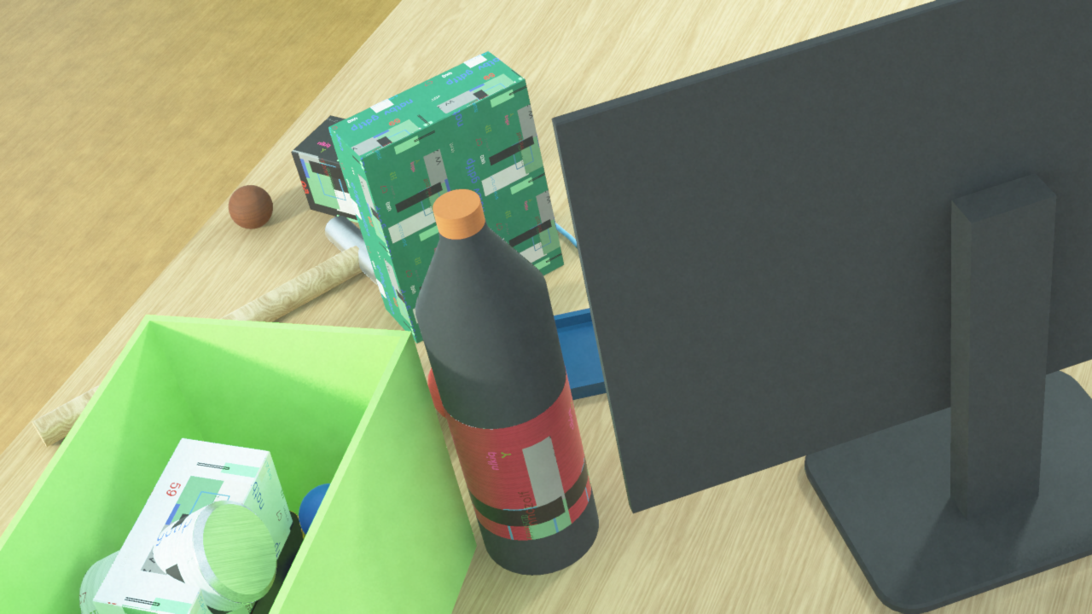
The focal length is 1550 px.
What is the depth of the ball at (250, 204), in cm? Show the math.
Physical span ~ 4.2 cm
Endpoints: (250, 185), (250, 228)
Span in pixels = 228 - 185 = 43 px
Depth = focal length * physical span / span in pixels = 1550 * 4.2 / 43 = 151.4 cm
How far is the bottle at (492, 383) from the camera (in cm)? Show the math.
Physical span ~ 8.5 cm
Endpoints: (441, 399), (564, 363)
Span in pixels = sqrt((564 - 441)**2 + (399 - 363)**2) = 128 px
Depth = focal length * physical span / span in pixels = 1550 * 8.5 / 128 = 102.9 cm
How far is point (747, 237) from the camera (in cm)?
91.1
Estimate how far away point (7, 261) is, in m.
2.999
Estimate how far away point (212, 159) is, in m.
3.146
